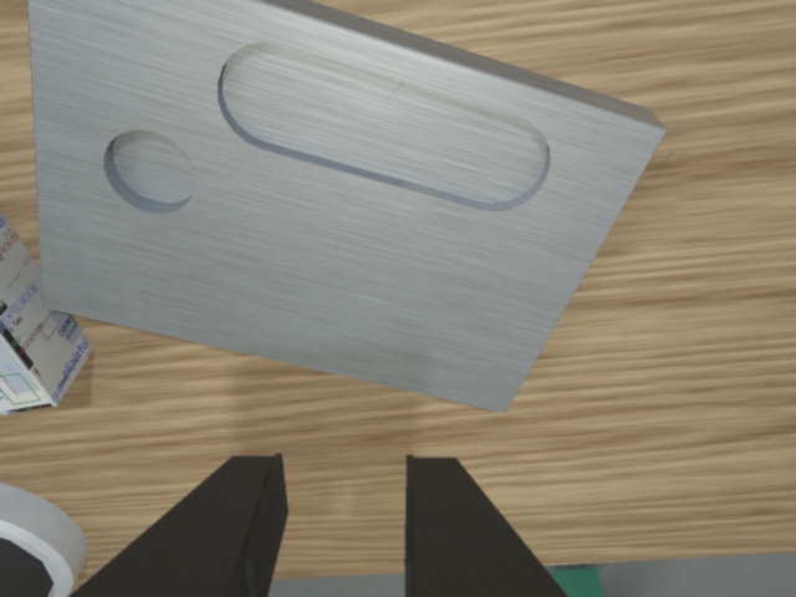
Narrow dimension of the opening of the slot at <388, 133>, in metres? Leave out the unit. 0.03
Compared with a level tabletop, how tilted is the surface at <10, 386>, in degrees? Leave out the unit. 0
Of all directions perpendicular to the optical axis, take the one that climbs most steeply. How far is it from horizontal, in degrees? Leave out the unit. 36
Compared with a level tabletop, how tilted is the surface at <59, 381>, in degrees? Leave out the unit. 90
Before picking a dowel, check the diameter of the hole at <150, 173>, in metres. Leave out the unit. 0.03
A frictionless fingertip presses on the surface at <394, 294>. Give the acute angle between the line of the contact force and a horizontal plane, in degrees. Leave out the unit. 90
